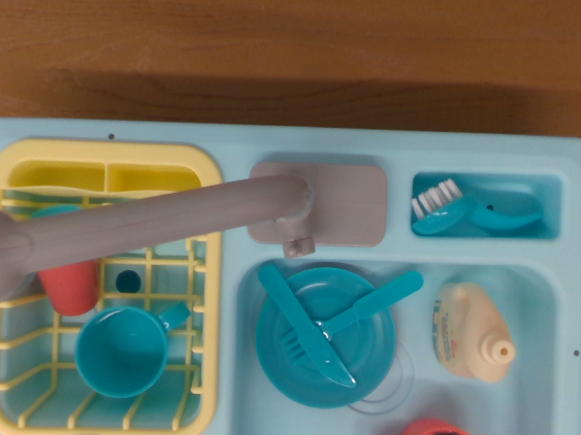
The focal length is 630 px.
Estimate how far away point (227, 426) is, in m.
0.393
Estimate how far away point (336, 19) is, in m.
0.487
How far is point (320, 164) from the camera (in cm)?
37.5
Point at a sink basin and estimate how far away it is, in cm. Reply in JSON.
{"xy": [538, 392], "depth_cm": 41.9}
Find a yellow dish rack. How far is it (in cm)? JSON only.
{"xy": [197, 392], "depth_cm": 38.3}
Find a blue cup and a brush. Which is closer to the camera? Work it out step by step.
Blue cup: at (120, 353), depth ≈ 43.6 cm
Brush: at (450, 208), depth ≈ 37.8 cm
Depths: 37.8 < 43.6
Closer to the camera: brush
